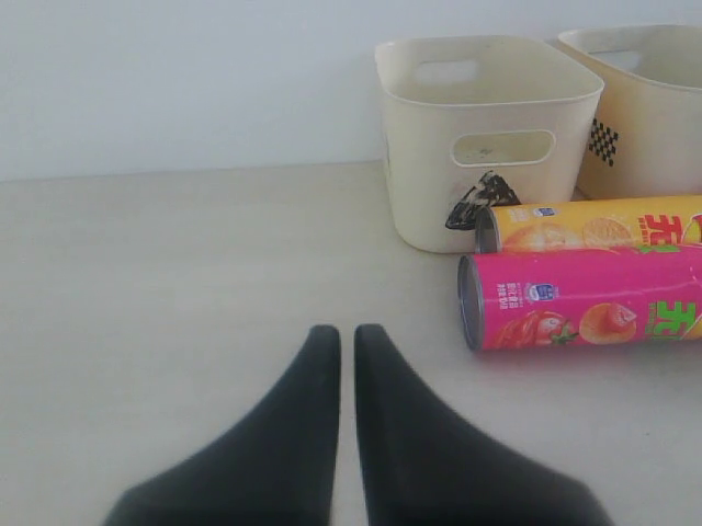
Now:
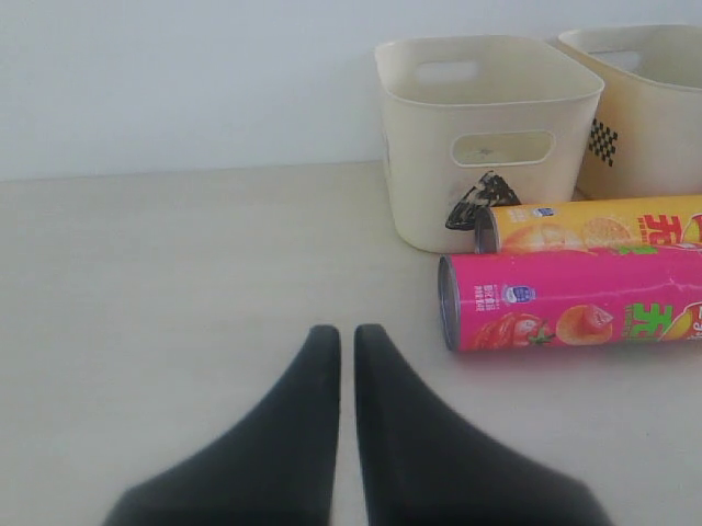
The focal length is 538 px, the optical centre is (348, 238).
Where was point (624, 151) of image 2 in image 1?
[625, 151]
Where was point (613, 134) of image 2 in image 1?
[614, 134]
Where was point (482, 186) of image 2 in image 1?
[481, 186]
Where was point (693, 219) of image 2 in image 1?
[694, 219]
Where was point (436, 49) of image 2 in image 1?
[435, 50]
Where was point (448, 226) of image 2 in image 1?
[448, 226]
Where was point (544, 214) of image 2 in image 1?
[545, 214]
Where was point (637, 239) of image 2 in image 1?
[638, 239]
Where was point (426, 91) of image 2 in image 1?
[425, 91]
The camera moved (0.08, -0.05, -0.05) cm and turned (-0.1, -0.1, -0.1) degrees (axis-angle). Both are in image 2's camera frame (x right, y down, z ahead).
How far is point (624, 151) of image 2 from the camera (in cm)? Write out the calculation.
Same point in image 1: (625, 151)
Lens distortion: small
Without the rotation = (625, 151) rotated by (0.1, 0.1, 0.1) degrees = (626, 150)
Shift in x = 626 - 624 = 2 px, too small to triangulate
Depth ~ 46.6 cm
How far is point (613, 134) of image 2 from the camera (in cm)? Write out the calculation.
Same point in image 1: (614, 134)
Lens distortion: small
Without the rotation = (614, 134) rotated by (0.1, 0.1, 0.1) degrees = (615, 133)
Shift in x = 615 - 613 = 2 px, too small to triangulate
Depth ~ 47.2 cm
